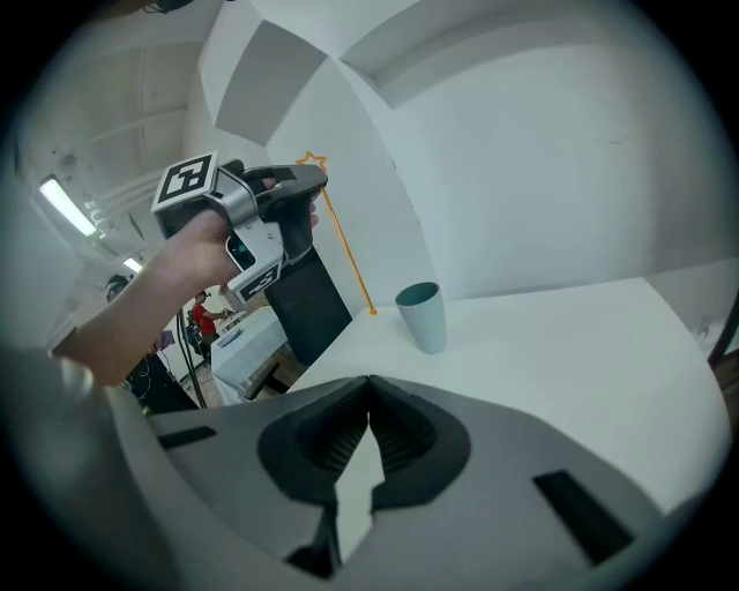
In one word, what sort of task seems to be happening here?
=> Manipulation
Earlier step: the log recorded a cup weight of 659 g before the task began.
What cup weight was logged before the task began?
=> The logged cup weight was 659 g.
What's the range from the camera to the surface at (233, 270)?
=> Close to 137mm.
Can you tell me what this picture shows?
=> A fisheye view over a white table with a bluish-green cup and an orange star-topped stick, while a person's hand holds a second device with black-and-white markers on it.
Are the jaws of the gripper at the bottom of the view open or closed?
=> The gripper's jaws look closed at the tips, with a narrow gap behind them.
